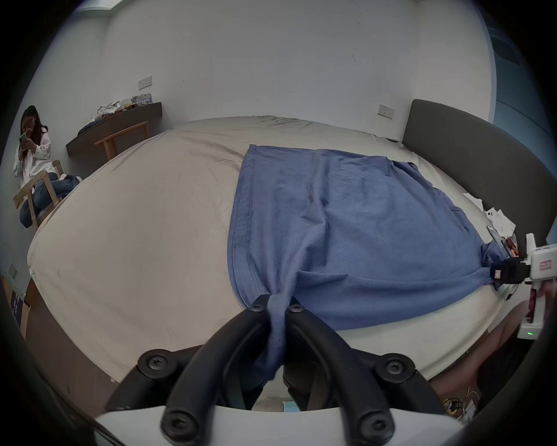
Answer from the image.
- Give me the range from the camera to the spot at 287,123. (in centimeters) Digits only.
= 94.1
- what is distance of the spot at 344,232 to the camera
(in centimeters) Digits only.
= 21.0
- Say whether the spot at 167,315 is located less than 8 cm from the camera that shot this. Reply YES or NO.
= NO
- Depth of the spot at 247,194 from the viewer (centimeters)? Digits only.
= 26.4
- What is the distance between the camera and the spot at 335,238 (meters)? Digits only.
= 0.203
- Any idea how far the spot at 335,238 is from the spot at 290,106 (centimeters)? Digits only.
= 130.3
